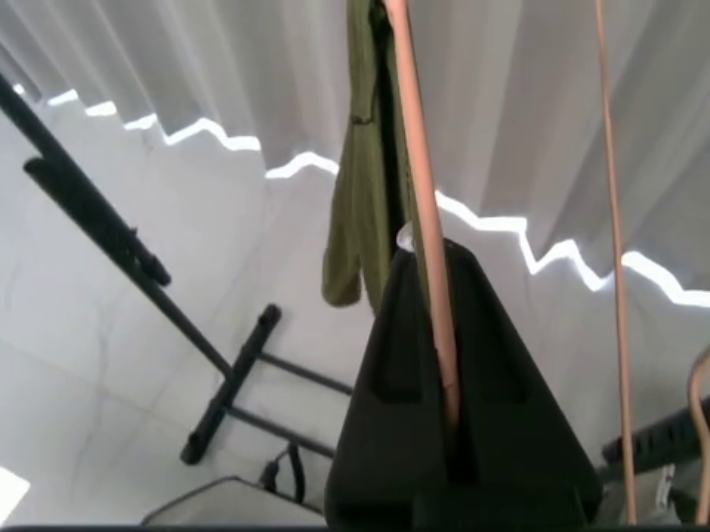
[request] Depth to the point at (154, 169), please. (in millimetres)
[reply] approximately 1516 millimetres
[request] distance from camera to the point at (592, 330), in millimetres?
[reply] approximately 1146 millimetres
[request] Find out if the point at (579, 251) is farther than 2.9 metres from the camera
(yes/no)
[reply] no
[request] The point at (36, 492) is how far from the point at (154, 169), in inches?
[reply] approximately 35.8 inches
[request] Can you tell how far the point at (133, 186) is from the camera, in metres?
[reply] approximately 1.489 metres
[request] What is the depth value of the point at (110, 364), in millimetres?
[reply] approximately 1211 millimetres
